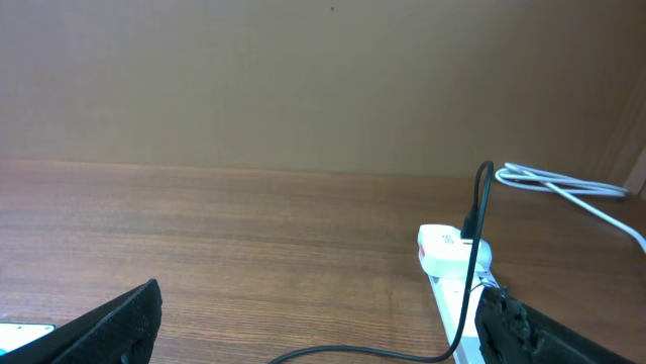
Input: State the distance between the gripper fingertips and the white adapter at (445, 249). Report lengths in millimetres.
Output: approximately 277 mm
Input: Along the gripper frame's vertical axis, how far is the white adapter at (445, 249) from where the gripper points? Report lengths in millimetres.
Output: down by 132 mm
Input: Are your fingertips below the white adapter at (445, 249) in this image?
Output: yes
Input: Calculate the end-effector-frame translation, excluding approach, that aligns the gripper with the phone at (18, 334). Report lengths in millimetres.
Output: left by 273 mm / down by 177 mm
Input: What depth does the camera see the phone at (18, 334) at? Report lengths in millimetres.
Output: approximately 294 mm
